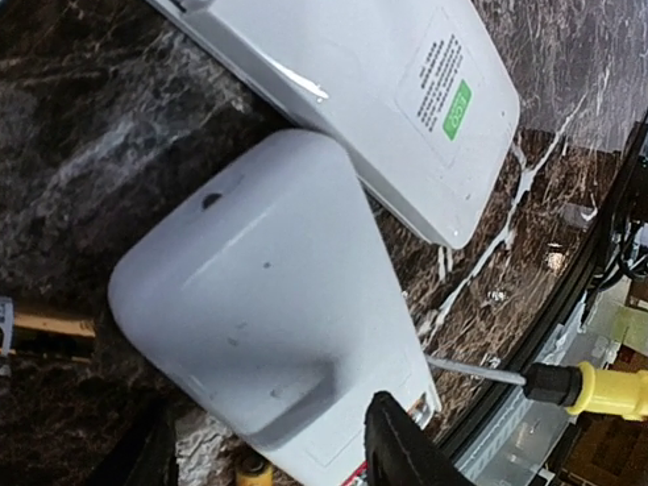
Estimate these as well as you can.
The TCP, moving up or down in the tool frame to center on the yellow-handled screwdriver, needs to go 21 mm down.
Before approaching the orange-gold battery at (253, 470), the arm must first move 5 mm left and 29 mm down.
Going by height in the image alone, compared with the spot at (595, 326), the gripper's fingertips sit lower.
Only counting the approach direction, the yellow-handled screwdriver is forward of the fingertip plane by 10 mm.
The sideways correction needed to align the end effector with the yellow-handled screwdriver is 106 mm right.
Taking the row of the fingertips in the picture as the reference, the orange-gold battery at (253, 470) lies below it.
